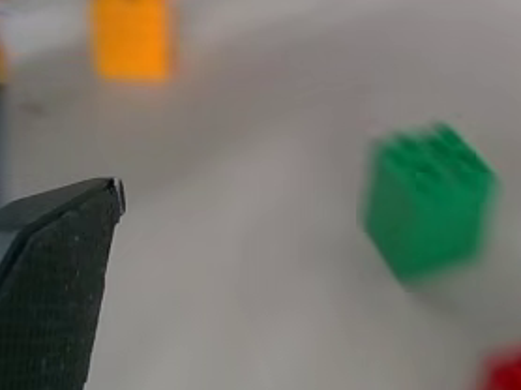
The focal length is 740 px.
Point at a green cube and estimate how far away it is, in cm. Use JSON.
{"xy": [428, 203], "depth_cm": 23.0}
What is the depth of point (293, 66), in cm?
34.5
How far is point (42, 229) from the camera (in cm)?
7.7
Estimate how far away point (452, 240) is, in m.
0.246
